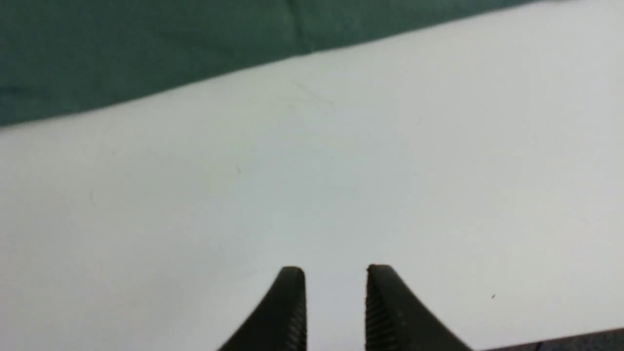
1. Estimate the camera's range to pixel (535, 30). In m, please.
Roughly 0.187 m
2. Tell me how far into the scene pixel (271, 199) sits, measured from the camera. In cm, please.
Roughly 21.6 cm
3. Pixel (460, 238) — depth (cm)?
Roughly 22.1 cm
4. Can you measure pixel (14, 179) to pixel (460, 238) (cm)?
Roughly 21.9 cm
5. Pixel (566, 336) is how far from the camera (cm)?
Roughly 23.5 cm
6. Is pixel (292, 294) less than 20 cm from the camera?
Yep
